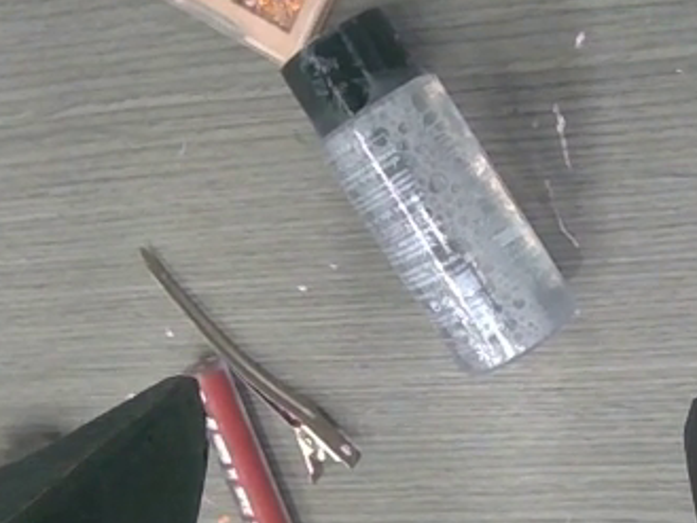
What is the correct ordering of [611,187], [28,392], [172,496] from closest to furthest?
[172,496] → [611,187] → [28,392]

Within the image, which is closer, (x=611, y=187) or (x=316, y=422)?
(x=611, y=187)

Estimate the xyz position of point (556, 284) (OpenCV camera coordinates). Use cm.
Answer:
(5.2, 0.6, 22.4)

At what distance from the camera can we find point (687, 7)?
8.77 inches

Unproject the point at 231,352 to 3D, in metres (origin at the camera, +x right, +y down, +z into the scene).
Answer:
(-0.033, 0.027, 0.278)

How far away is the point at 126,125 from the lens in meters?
0.269

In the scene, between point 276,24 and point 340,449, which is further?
point 340,449

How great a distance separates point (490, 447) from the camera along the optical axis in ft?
0.874

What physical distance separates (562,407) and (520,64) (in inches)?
3.82

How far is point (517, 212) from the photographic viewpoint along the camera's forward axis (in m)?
0.227

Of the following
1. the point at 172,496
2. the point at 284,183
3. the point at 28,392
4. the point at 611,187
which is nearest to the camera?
the point at 172,496

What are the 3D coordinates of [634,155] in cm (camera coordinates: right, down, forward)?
(7.6, -2.8, 23.5)

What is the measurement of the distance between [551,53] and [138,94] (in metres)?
0.115

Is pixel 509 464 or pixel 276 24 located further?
pixel 509 464

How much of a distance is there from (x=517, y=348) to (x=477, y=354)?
0.034ft

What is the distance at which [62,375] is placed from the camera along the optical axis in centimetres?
29.6

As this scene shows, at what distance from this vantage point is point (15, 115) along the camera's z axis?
0.277m

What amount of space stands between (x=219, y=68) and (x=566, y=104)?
3.73 inches

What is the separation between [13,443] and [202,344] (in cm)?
7.7

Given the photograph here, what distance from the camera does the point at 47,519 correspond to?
97 mm

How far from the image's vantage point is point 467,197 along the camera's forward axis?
0.219 metres

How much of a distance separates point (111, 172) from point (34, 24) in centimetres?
4.5

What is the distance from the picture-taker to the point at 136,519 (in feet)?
0.397
